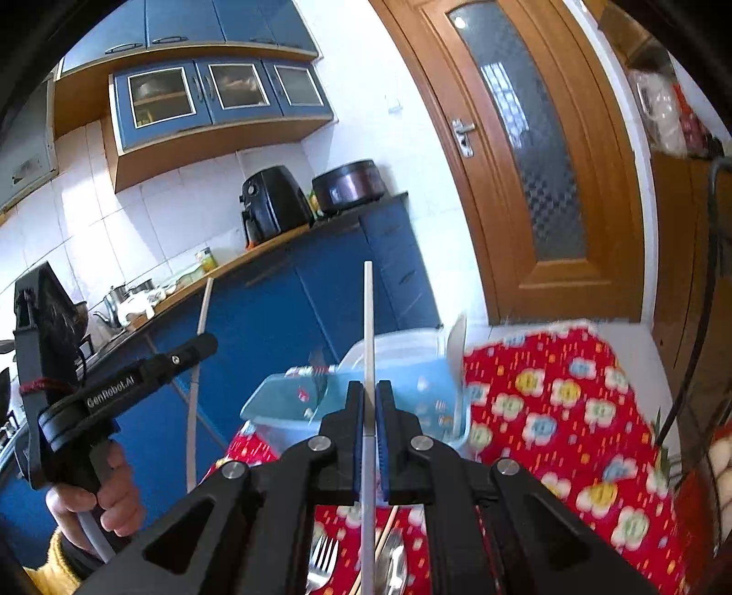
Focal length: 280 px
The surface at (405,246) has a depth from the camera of 132.2 cm.
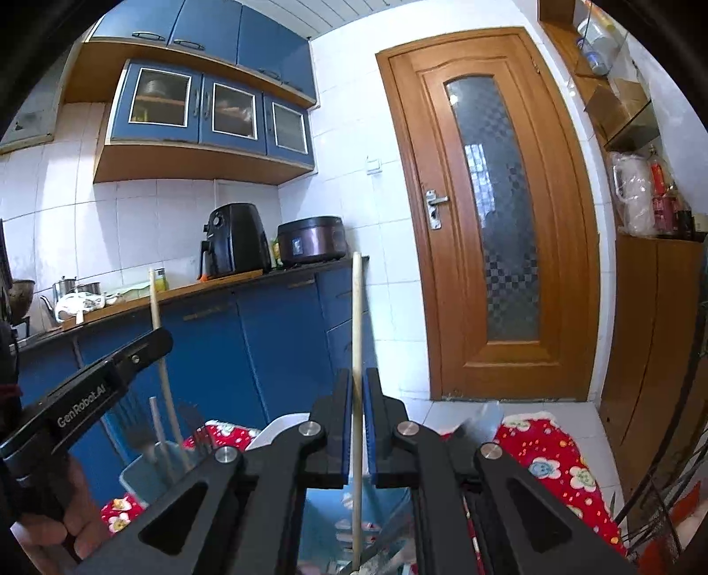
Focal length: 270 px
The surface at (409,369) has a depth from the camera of 140.5 cm.
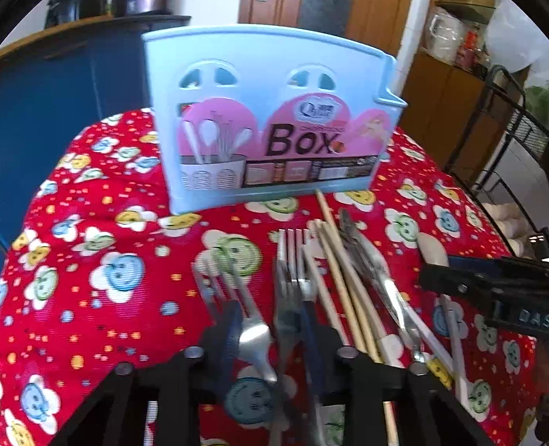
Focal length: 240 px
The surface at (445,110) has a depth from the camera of 70.3 cm.
